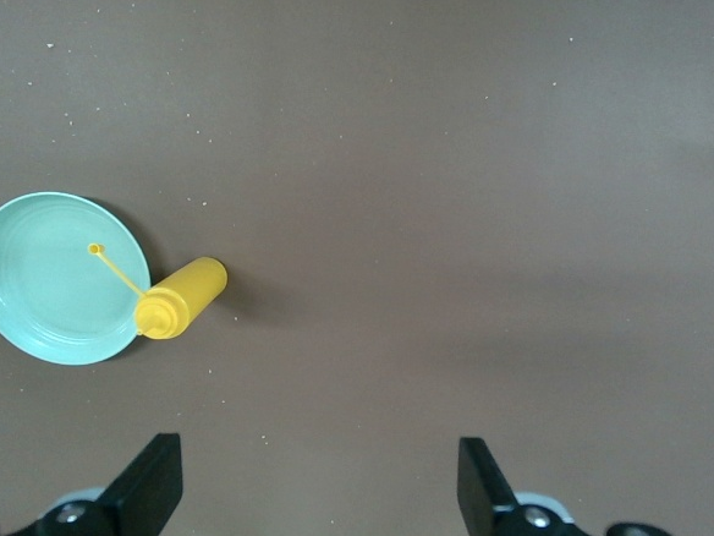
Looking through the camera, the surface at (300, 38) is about 49 cm away.
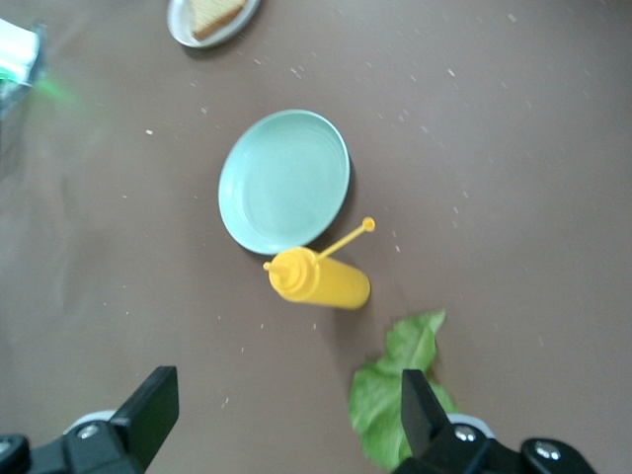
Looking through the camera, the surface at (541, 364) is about 36 cm away.
